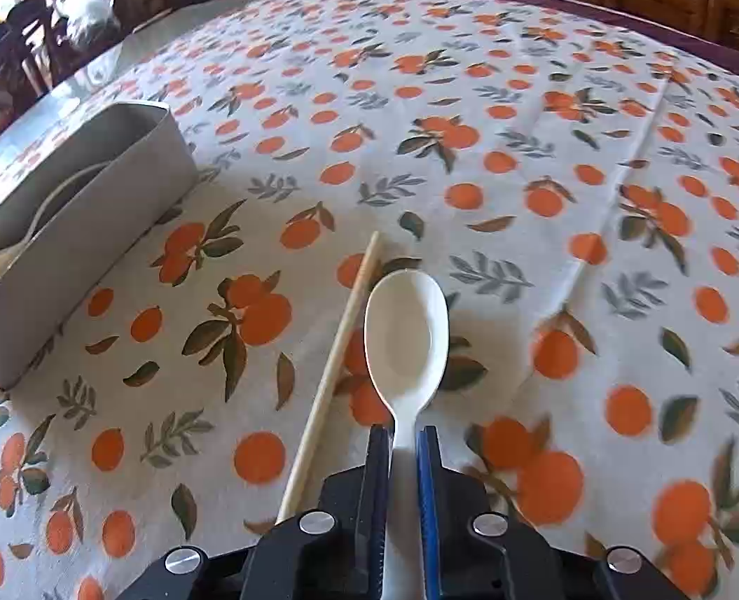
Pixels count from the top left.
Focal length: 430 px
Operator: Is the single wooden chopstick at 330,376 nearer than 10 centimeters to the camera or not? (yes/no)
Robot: no
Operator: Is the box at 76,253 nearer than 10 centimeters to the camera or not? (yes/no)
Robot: no
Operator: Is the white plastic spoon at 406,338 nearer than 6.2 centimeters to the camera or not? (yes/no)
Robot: no
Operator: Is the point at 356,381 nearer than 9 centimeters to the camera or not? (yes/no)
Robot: no
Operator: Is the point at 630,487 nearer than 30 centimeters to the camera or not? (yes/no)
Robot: yes
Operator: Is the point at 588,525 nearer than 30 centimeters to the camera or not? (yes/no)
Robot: yes
